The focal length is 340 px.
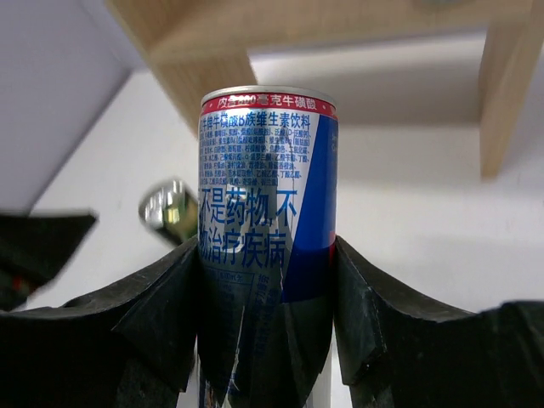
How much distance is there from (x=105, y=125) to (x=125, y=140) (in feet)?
0.356

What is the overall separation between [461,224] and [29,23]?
0.833 m

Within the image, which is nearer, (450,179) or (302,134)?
(302,134)

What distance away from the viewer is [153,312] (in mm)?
86

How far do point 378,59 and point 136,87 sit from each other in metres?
0.584

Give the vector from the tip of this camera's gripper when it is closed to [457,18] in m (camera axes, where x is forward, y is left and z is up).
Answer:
(0.113, -0.147, 0.165)

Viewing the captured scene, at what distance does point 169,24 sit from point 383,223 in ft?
1.209

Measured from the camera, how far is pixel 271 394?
107 mm

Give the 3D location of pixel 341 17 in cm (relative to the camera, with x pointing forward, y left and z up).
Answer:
(31.7, -5.9, 17.6)

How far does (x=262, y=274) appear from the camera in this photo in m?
0.105

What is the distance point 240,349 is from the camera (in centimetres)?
10.7

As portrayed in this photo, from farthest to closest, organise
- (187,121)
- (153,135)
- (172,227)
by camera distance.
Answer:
(153,135), (187,121), (172,227)

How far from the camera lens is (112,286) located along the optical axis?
90 mm

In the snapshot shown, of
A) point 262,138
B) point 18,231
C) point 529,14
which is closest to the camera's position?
point 262,138

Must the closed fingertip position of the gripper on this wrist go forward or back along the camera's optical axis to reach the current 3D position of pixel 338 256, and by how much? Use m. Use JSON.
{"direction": "back", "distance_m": 0.031}

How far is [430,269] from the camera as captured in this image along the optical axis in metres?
0.370

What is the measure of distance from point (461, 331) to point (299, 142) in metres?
0.075

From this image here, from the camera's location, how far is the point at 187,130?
25.80 inches

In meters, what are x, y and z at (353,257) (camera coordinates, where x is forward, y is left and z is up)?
(0.111, -0.025, -0.018)

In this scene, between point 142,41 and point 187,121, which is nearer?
point 142,41

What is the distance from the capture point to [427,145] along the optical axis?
465mm

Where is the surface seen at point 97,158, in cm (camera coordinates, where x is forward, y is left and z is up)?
(69.9, 38.2, 9.2)

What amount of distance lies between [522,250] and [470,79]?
0.289 meters

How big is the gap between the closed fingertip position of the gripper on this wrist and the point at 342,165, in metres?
0.362

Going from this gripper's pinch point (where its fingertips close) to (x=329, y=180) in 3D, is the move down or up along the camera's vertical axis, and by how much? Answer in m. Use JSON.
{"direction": "up", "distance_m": 0.026}

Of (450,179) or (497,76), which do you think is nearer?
(497,76)

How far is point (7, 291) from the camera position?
0.858ft
